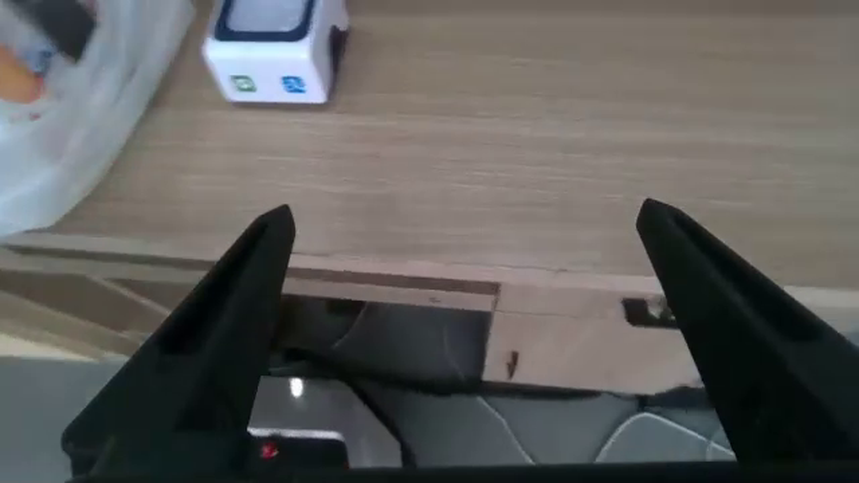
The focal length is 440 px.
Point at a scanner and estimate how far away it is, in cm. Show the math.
Location: (275, 54)
Edges: (203, 52), (342, 52)
Apparent size = 342 − 203 = 139 px
Actual size ≈ 10.8 cm
Depth = focal length × actual size / apparent size = 440 × 10.8 / 139 = 34.2 cm
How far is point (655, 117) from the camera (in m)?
0.366
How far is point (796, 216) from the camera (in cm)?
33.7
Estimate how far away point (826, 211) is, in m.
0.339
